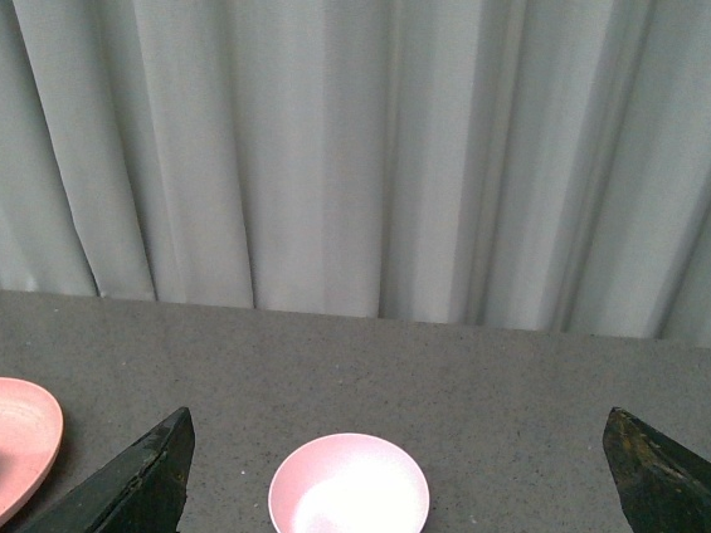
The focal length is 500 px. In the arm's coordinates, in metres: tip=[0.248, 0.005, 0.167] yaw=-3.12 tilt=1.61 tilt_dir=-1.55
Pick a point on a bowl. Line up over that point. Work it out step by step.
Bowl: at (347, 507)
Where the gripper would land: below the picture
Gap right in the picture ≈ -0.013 m
Gap up in the picture ≈ 0.214 m
Picture right, in the arm's axes = (cos(yaw), sin(yaw)) = (cos(-3.12), sin(-3.12)) = (-1.000, -0.022)
Picture up, in the arm's axes = (-sin(yaw), cos(yaw)) = (0.022, -1.000)
Move = gap right * picture right + gap up * picture up = -0.013 * (-1.000, -0.022) + 0.214 * (0.022, -1.000) = (0.018, -0.214) m
Goal = tip + move = (0.248, 0.005) + (0.018, -0.214) = (0.266, -0.209) m
Length of the move = sqrt(0.018^2 + (-0.214)^2) = 0.215 m
Lined up before the move (within 0.02 m)? 0.215 >= 0.02, so no
